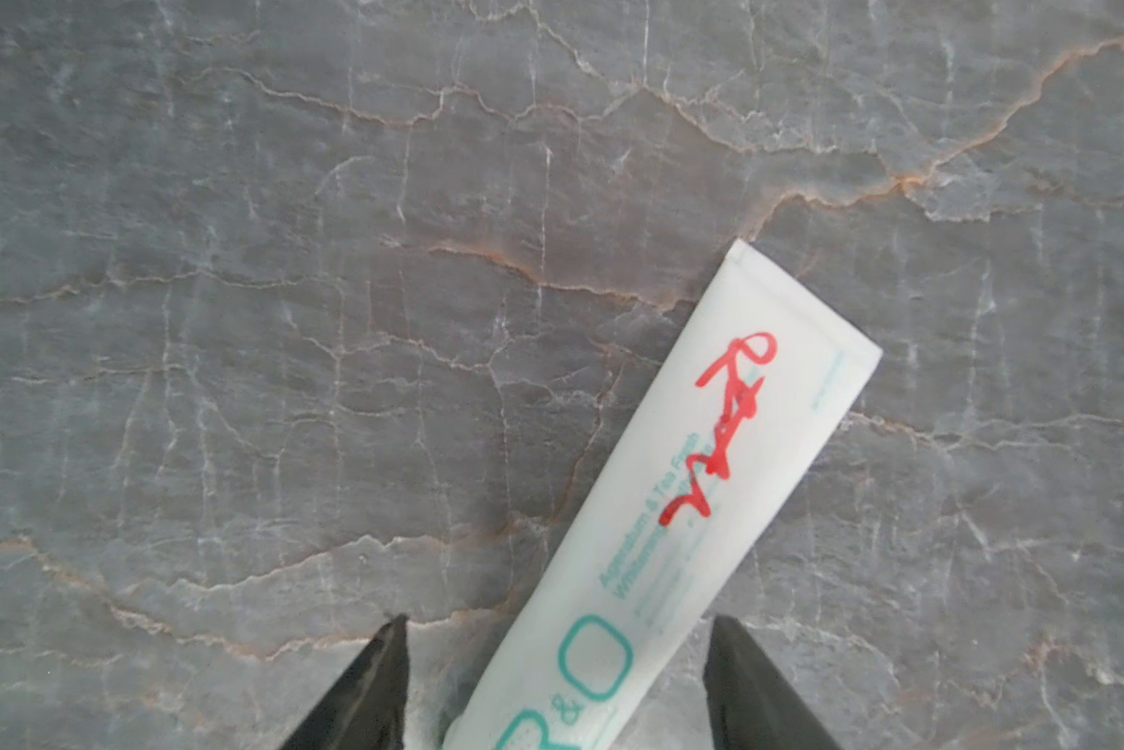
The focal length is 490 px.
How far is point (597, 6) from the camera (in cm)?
13.7
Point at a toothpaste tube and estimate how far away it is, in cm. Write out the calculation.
Pixel: (665, 503)
Edge pixels: (566, 534), (700, 614)
Apparent size = sqrt((700 - 566)^2 + (614 - 534)^2) = 156 px
Physical size: about 3.5 cm
Depth = focal length * physical size / apparent size = 490 * 3.5 / 156 = 11.0 cm
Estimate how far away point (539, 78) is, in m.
0.135
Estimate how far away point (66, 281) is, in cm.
12.8
